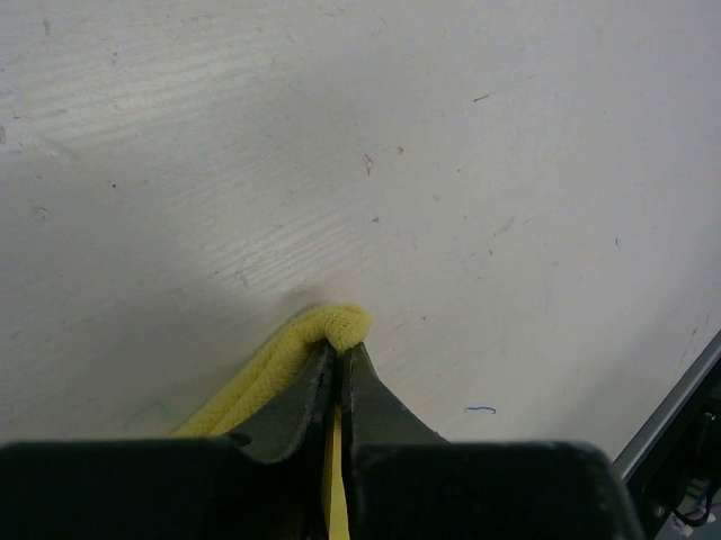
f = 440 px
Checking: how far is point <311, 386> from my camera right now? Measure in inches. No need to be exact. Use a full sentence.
From the viewpoint of this photo, point <311, 386> is 4 in away.
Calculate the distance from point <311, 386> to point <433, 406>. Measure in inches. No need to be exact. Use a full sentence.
As the crow flies, point <311, 386> to point <433, 406> is 4 in.
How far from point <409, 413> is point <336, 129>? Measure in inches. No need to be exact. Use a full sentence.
In the real scene, point <336, 129> and point <409, 413> are separated by 4 in, point to point.
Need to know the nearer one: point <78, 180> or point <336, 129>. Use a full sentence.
Point <78, 180> and point <336, 129> differ in depth, and the closer of them is point <78, 180>.
